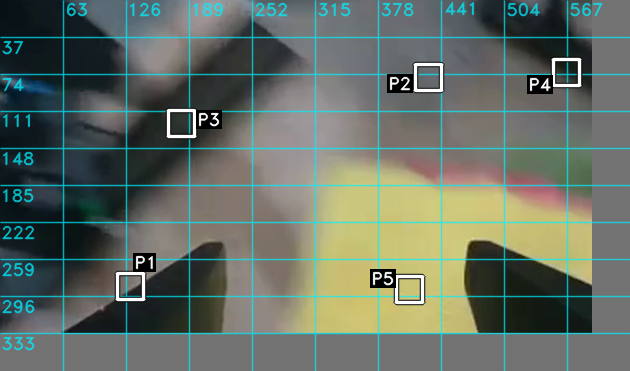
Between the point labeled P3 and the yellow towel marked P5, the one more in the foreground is the yellow towel marked P5.
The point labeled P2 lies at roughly 32 cm from the camera.
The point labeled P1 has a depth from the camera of 41 cm.
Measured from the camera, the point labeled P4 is 31 cm away.
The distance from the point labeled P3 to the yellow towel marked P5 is 29 cm.
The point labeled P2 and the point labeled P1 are 27 cm apart.
